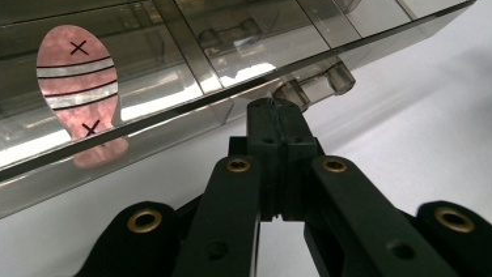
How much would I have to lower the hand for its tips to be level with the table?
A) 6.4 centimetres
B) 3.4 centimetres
B

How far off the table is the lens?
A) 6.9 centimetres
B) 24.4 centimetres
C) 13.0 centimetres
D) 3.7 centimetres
C

